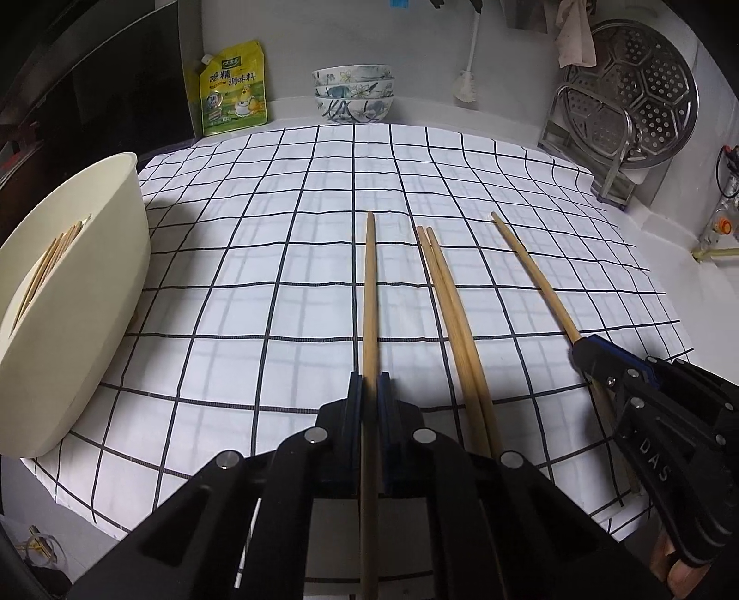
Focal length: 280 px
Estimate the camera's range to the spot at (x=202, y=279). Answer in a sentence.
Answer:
The spot at (x=202, y=279) sits 16.5 centimetres from the camera.
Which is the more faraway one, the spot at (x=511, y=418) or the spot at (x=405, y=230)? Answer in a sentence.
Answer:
Of the spot at (x=511, y=418) and the spot at (x=405, y=230), the camera is farther from the spot at (x=405, y=230).
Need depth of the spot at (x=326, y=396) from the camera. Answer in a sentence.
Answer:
The scene depth at the spot at (x=326, y=396) is 12.5 centimetres.
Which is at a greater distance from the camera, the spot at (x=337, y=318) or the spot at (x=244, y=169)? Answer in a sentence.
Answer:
Of the spot at (x=337, y=318) and the spot at (x=244, y=169), the camera is farther from the spot at (x=244, y=169).
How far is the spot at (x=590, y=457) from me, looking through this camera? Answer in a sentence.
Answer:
The photo places the spot at (x=590, y=457) at a depth of 10.3 centimetres.
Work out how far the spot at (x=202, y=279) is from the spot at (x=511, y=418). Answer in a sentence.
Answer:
The real-world distance between the spot at (x=202, y=279) and the spot at (x=511, y=418) is approximately 20.2 centimetres.
